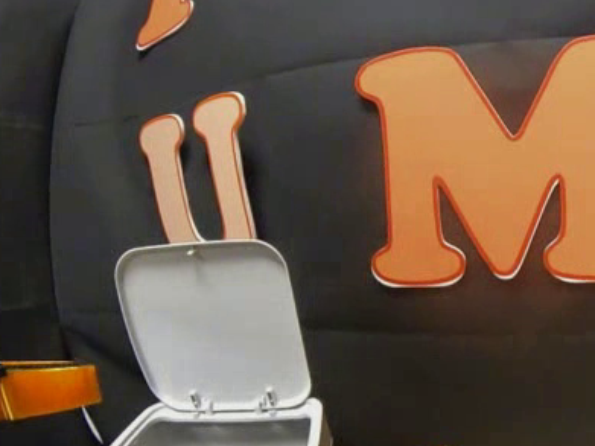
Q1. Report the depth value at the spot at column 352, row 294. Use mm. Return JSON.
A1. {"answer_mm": 668}

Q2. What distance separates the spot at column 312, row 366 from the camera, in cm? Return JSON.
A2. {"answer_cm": 72.1}

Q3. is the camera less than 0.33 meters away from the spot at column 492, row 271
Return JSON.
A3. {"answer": false}

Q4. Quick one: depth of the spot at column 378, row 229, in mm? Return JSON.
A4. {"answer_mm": 632}

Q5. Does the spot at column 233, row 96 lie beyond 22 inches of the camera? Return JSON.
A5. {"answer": true}

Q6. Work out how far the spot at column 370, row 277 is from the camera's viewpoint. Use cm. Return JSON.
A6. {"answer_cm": 64.8}

